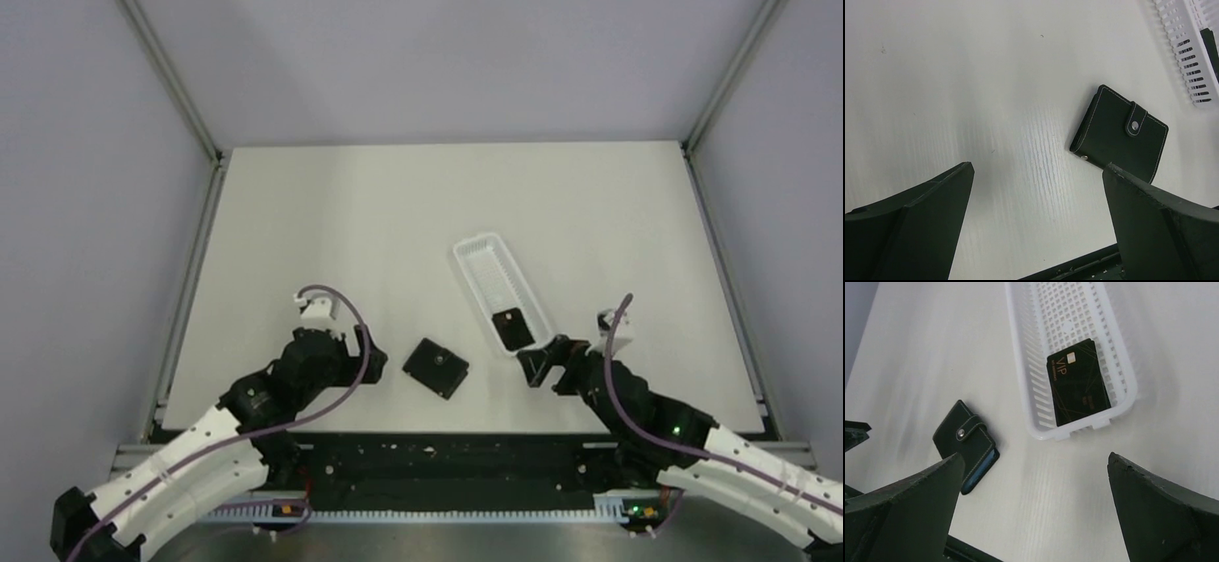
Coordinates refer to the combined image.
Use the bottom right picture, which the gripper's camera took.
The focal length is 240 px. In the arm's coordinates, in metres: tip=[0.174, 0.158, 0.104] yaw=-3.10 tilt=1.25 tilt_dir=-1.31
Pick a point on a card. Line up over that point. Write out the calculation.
Card: at (1078, 383)
Where the gripper would land: (1091, 474)
Gap right in the image ~ -0.003 m
Gap up in the image ~ 0.090 m
Image right, in the arm's axes = (cos(yaw), sin(yaw)) = (cos(-3.10), sin(-3.10)) = (-0.999, -0.042)
Image up, in the arm's axes = (-sin(yaw), cos(yaw)) = (0.042, -0.999)
Move = gap right * image right + gap up * image up = -0.003 * (-0.999, -0.042) + 0.090 * (0.042, -0.999) = (0.007, -0.090) m
New position = tip + move = (0.174, 0.158) + (0.007, -0.090) = (0.181, 0.068) m
Distance to move = sqrt(0.007**2 + (-0.090)**2) = 0.090 m
Lined up before moving (within 0.02 m)? 0.090 >= 0.02, so no
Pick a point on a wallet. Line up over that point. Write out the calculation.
Wallet: at (965, 444)
Where the gripper would land: (1091, 474)
Gap right in the image ~ -0.154 m
Gap up in the image ~ 0.044 m
Image right, in the arm's axes = (cos(yaw), sin(yaw)) = (cos(-3.10), sin(-3.10)) = (-0.999, -0.042)
Image up, in the arm's axes = (-sin(yaw), cos(yaw)) = (0.042, -0.999)
Move = gap right * image right + gap up * image up = -0.154 * (-0.999, -0.042) + 0.044 * (0.042, -0.999) = (0.156, -0.037) m
New position = tip + move = (0.174, 0.158) + (0.156, -0.037) = (0.330, 0.121) m
Distance to move = sqrt(0.156**2 + (-0.037)**2) = 0.160 m
Lined up before moving (within 0.02 m)? 0.160 >= 0.02, so no
